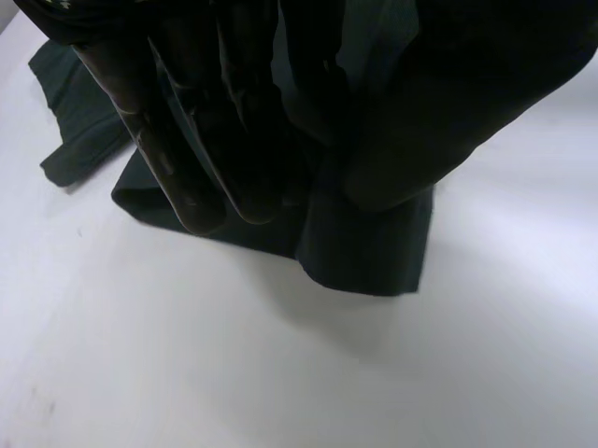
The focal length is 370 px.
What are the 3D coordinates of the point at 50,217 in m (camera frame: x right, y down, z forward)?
(-0.211, -0.009, 0.309)

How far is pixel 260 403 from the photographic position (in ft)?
0.56

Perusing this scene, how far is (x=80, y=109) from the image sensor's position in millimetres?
346

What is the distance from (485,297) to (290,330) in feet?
0.29

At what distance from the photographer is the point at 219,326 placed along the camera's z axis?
0.20 metres

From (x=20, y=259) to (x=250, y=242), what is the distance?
228mm

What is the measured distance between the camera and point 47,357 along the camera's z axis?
0.24 metres

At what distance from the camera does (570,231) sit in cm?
15.0

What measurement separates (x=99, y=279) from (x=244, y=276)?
0.12 metres

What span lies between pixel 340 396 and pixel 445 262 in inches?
2.93

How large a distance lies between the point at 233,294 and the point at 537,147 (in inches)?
6.59

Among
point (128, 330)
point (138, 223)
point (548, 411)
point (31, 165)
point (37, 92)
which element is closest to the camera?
point (548, 411)

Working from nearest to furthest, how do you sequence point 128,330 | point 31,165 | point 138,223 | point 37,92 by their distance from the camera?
point 128,330, point 138,223, point 31,165, point 37,92

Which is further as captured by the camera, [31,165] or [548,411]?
[31,165]

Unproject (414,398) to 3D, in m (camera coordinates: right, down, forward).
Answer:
(0.046, 0.069, 0.147)

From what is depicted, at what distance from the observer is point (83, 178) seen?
312 mm

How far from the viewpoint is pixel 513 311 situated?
14.6 centimetres

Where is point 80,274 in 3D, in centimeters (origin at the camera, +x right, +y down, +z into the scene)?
(-15.8, 3.4, 26.2)

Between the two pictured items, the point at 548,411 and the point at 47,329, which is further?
the point at 47,329

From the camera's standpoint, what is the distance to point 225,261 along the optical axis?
0.21m

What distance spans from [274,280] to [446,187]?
0.10 meters

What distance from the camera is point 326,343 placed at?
17.0cm

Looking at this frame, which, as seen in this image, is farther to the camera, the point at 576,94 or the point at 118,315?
the point at 118,315
